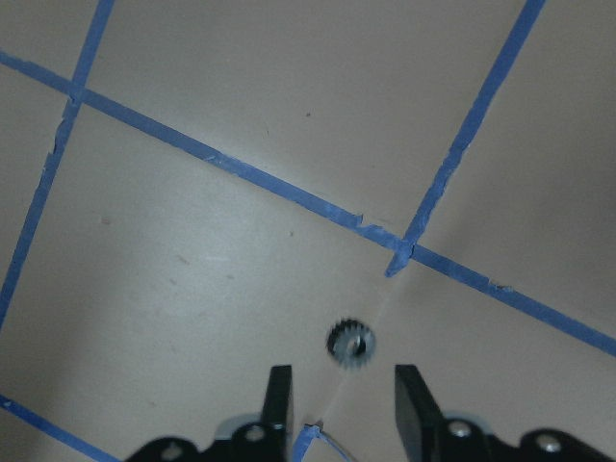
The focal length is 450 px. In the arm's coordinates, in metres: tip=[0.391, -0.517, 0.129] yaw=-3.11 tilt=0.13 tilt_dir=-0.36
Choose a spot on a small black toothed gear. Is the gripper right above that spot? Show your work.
Small black toothed gear: pixel (351, 342)
Spot straight below the gripper: (354, 305)
Offset right in the picture ~ -0.002 m
Offset up in the picture ~ -0.025 m
Picture right, in the arm's axes = (cos(yaw), sin(yaw)) = (cos(-3.11), sin(-3.11)) = (-1.000, -0.032)
Picture up, in the arm's axes = (-sin(yaw), cos(yaw)) = (0.032, -1.000)
Move = offset right * picture right + offset up * picture up = -0.002 * (-1.000, -0.032) + (-0.025) * (0.032, -1.000) = (0.001, 0.025) m
New position = tip + move = (0.391, -0.517) + (0.001, 0.025) = (0.392, -0.492) m
Length of the move = sqrt(0.001**2 + 0.025**2) = 0.025 m
Lined up (within 0.02 m)? 0.025 >= 0.02, so no
